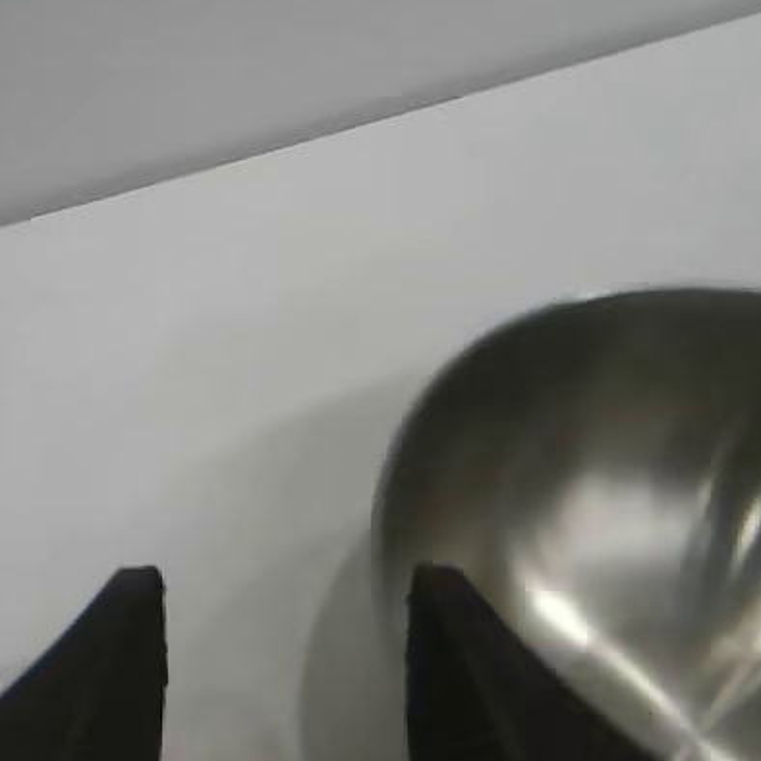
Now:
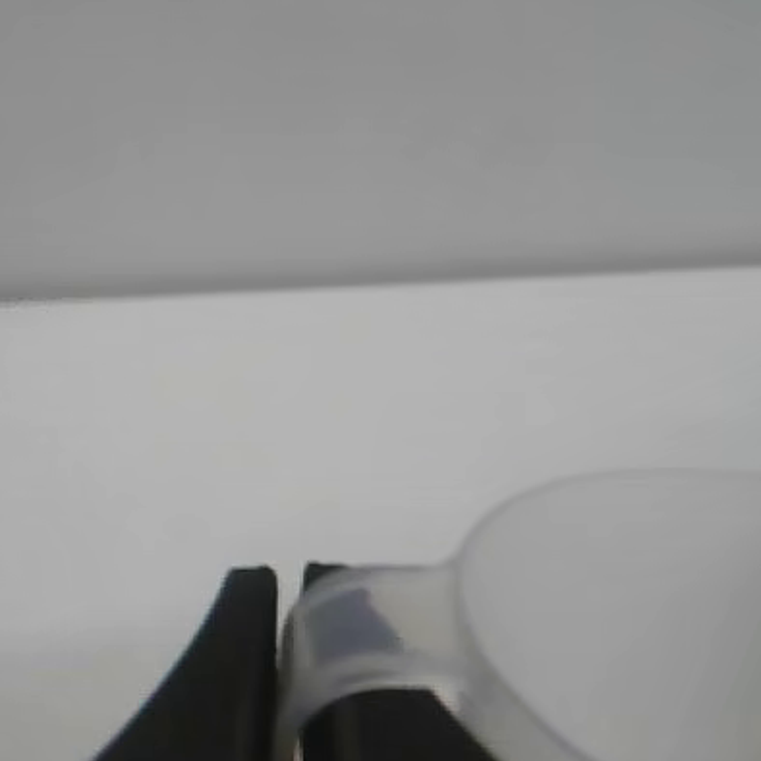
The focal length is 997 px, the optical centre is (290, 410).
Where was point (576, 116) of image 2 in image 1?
[81, 15]
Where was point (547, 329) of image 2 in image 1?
[117, 211]
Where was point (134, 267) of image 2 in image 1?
out of view
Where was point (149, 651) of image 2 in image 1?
out of view
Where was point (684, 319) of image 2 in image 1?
[243, 174]
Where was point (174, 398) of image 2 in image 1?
out of view
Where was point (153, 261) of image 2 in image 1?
out of view
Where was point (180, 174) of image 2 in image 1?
out of view
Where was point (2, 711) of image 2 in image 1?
out of view
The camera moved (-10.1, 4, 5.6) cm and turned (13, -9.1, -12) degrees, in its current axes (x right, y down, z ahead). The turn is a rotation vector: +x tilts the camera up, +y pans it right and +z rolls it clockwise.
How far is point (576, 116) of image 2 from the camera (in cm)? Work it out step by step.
Same point in image 1: (81, 15)
Lens distortion: small
With the camera's turn undone = (81, 15) rotated by (-13, 9.1, 12) degrees = (307, 246)
Disparity in x = 307 − 576 = -269 px
Pixels from centre = 307 − 290 = 17 px
Depth = (focal length × move right − pixels from centre × move ahead) / disparity = (997 × (-10.1) − 17 × 5.6) / (-269) = (-10069.7 − 95.2) / (-269) = -10164.9 / (-269) = 37.8 cm
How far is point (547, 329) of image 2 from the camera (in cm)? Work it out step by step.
Same point in image 1: (117, 211)
Lens distortion: small
With the camera's turn undone = (117, 211) rotated by (-13, 9.1, 12) degrees = (299, 426)
Disparity in x = 299 − 547 = -248 px
Pixels from centre = 299 − 290 = 9 px
Depth = (focal length × move right − pixels from centre × move ahead) / disparity = (997 × (-10.1) − 9 × 5.6) / (-248) = (-10069.7 − 50.4) / (-248) = -10120.1 / (-248) = 40.8 cm
